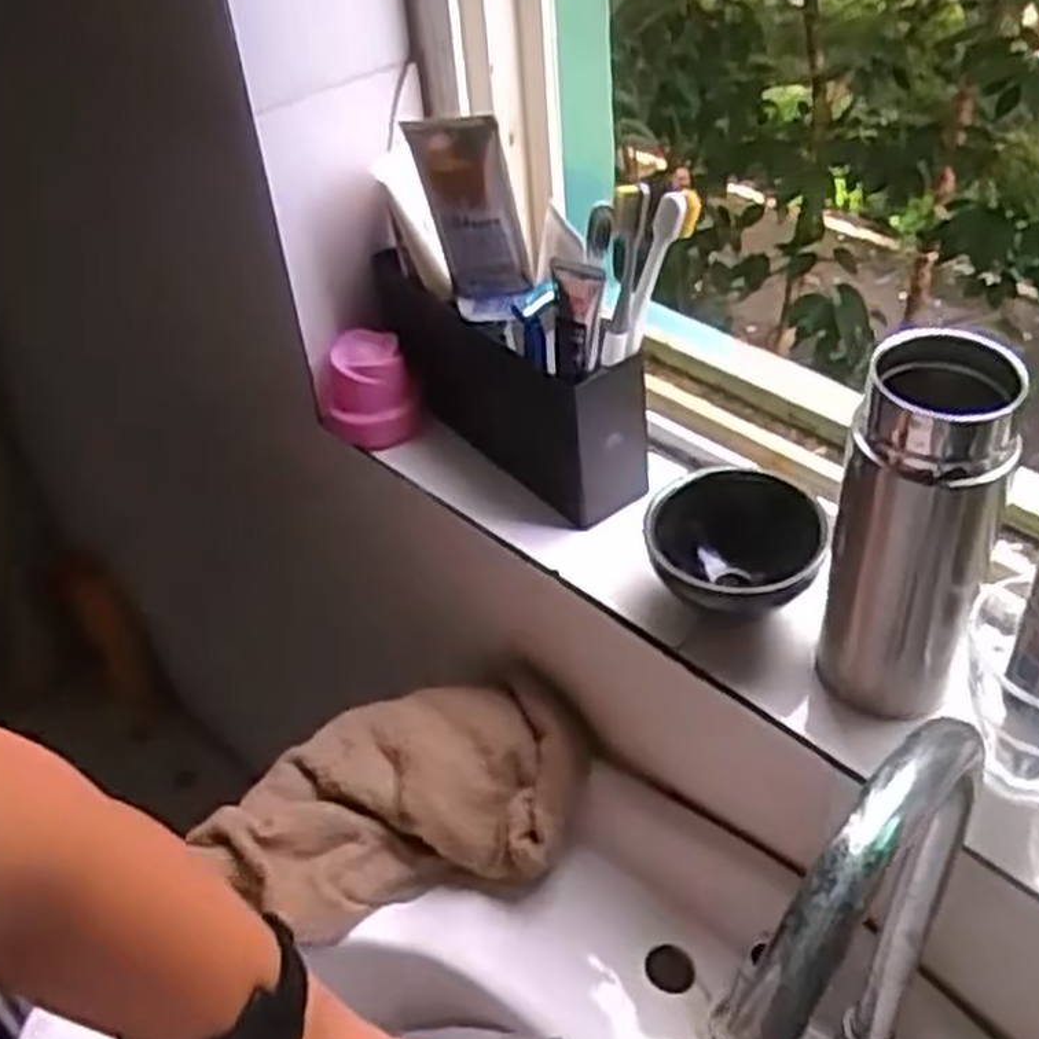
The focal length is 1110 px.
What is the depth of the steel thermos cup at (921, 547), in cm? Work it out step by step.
Edge pixels: (966, 330), (859, 712)
Real size ≈ 16.8 cm
Size in pixels = √((966 - 859)² + (712 - 330)²) = 397 px
Depth = focal length × real size / size in pixels = 1110 × 16.8 / 397 = 47.0 cm
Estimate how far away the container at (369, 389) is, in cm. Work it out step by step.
Edge pixels: (369, 328), (369, 451)
Real size ≈ 7.4 cm
Size in pixels = 451 - 328 = 123 px
Depth = focal length × real size / size in pixels = 1110 × 7.4 / 123 = 66.8 cm
